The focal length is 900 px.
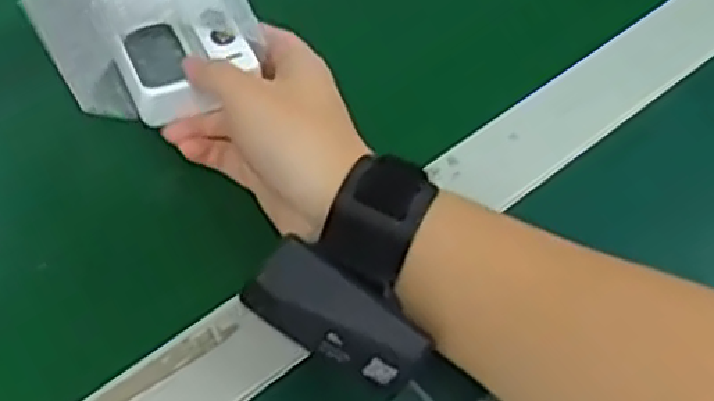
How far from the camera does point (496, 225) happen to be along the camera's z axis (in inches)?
14.89

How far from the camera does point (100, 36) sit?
43.8 cm

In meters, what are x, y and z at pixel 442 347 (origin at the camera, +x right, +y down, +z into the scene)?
(0.032, 0.058, 0.390)

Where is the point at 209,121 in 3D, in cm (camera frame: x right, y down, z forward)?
(-7.4, -3.9, 44.1)

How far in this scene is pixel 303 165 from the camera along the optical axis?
38.8 cm

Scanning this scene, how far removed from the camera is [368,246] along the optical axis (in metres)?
0.371

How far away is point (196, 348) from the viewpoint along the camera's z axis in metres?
0.398

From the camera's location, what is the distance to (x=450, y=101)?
77.6cm

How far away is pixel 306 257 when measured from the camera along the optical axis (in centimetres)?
36.5

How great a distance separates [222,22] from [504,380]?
210mm

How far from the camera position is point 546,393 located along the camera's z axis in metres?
0.372

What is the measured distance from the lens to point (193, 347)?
39.8cm

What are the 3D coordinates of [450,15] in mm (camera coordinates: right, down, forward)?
(71, -147, 724)
